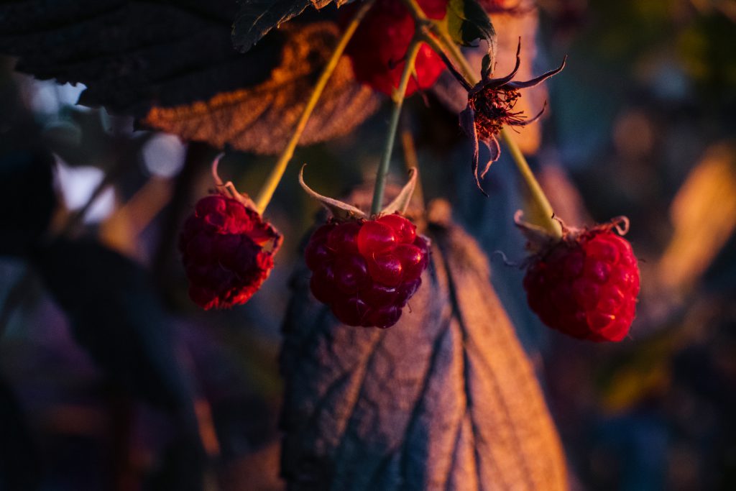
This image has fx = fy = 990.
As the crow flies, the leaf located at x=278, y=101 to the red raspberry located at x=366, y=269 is 42 millimeters.
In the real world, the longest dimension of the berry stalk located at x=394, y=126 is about 26 millimeters.
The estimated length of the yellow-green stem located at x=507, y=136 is 42 millimeters.
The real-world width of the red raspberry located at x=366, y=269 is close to 17 millimeters.
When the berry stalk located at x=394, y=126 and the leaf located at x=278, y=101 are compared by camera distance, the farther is the leaf.
